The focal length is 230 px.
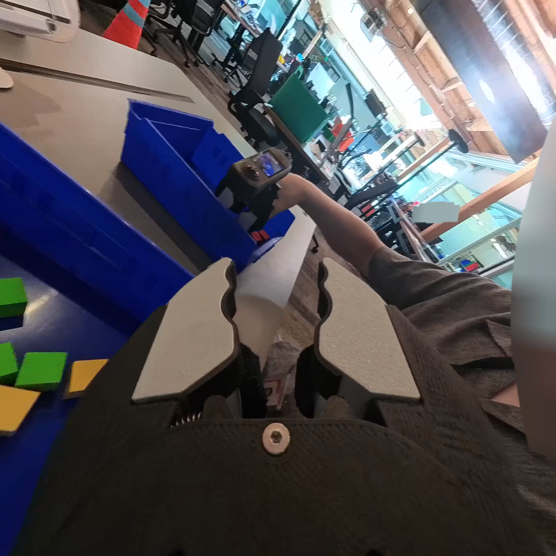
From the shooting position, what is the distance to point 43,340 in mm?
214

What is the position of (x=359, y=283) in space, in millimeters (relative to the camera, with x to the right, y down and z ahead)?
(36, 2, 104)

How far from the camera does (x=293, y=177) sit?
42.1cm

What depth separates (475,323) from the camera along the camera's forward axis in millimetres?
330

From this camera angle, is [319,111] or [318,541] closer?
[318,541]

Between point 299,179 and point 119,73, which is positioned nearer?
point 299,179

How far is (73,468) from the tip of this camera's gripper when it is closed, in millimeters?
115

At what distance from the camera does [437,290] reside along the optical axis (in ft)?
1.332

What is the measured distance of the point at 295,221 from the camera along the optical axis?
804 mm

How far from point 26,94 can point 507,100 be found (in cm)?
470.8

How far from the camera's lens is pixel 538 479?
20.7cm

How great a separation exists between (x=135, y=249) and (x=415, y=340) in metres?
0.249

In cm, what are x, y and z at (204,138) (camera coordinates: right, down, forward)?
(-16.5, -31.3, 52.4)

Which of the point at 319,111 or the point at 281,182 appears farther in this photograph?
the point at 319,111

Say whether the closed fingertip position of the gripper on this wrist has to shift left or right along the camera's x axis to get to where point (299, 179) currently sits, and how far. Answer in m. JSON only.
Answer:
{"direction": "right", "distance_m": 0.040}

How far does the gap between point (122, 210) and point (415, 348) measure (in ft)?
1.349

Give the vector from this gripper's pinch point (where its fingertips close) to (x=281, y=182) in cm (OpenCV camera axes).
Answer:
(0.7, -15.8, 26.4)

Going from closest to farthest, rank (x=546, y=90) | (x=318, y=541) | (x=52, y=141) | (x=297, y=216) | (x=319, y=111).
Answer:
1. (x=318, y=541)
2. (x=52, y=141)
3. (x=297, y=216)
4. (x=319, y=111)
5. (x=546, y=90)

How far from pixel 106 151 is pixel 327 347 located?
1.630ft

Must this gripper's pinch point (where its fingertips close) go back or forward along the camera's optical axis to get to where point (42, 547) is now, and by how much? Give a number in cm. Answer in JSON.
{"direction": "back", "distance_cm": 10.4}

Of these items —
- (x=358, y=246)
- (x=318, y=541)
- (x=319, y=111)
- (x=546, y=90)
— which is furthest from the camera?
(x=546, y=90)

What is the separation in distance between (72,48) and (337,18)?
6.707 meters

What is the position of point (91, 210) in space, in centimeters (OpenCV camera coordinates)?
(-17.4, -6.3, 21.8)

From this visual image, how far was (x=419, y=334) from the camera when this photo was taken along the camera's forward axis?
79 millimetres

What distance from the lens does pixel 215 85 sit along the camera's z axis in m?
3.492

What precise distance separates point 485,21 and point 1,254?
4371 millimetres

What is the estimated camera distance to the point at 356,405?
65 mm
